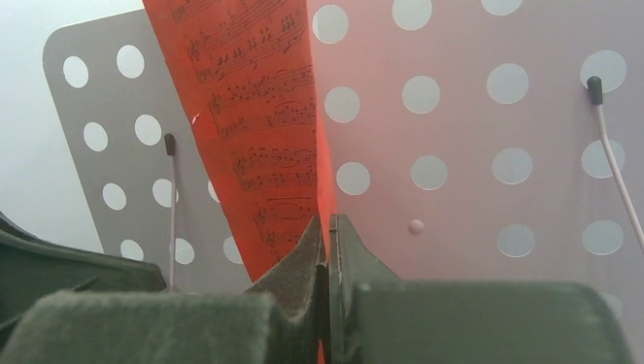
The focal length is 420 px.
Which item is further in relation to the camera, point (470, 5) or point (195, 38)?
point (470, 5)

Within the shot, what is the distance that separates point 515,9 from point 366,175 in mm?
111

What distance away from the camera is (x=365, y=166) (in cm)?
23.5

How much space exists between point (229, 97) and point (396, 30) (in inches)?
3.74

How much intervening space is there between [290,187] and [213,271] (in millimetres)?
152

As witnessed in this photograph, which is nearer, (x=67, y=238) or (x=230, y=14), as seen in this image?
(x=230, y=14)

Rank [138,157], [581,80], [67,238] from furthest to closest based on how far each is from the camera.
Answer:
[67,238]
[138,157]
[581,80]

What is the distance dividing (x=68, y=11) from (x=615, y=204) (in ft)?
2.032

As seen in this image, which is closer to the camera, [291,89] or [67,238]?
[291,89]

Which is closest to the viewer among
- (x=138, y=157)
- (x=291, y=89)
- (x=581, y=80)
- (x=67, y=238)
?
(x=291, y=89)

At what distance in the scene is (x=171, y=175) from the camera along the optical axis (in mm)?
275

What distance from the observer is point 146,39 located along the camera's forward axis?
0.813ft

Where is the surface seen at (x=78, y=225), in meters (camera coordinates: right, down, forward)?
(-0.375, 0.067, 0.659)

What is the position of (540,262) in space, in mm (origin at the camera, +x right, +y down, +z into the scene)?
(119, 44, 226)

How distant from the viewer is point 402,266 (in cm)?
24.8

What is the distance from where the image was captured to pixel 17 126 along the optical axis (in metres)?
0.590

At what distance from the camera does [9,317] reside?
0.214 metres

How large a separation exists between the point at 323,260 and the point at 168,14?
0.127 m

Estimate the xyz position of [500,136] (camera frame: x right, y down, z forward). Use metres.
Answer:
(0.091, -0.023, 0.211)

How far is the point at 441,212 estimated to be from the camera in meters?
0.232

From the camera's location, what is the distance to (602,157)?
202 millimetres

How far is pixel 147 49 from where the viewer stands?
0.820 feet

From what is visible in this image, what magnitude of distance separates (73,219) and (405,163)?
1.994ft
